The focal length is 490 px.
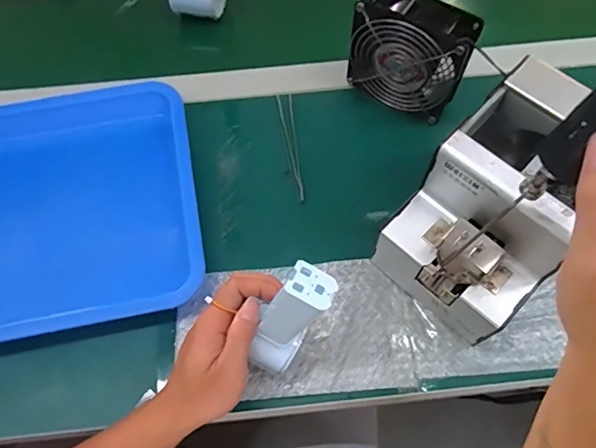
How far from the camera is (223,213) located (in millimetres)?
508

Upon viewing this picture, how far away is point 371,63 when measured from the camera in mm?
524

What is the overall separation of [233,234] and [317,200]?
0.314ft

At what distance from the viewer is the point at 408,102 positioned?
540 mm

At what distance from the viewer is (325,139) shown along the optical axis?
54.3 cm

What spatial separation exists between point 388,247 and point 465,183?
12.4 cm

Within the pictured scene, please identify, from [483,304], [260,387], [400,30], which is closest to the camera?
[483,304]

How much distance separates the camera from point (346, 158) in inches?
20.91

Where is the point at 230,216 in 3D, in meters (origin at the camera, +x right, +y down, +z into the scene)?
(-0.071, -0.008, 0.509)

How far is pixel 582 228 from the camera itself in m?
0.226

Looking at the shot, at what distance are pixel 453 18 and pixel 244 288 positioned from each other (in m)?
0.314

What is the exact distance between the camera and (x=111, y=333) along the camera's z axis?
456 mm

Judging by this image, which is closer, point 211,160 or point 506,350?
point 506,350

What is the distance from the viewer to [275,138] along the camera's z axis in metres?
0.544

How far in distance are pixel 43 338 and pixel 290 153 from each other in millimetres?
308

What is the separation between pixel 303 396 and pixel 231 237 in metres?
0.174

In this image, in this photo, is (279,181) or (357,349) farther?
(279,181)

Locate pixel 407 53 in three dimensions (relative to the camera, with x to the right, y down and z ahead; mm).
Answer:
(110, -171, 499)

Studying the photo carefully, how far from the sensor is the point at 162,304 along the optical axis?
437mm

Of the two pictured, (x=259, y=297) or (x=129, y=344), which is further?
(x=129, y=344)

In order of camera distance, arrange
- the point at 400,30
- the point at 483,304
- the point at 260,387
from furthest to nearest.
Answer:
the point at 400,30 → the point at 260,387 → the point at 483,304

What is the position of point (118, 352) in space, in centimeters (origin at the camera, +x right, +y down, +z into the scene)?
(-17.1, 12.2, 45.4)
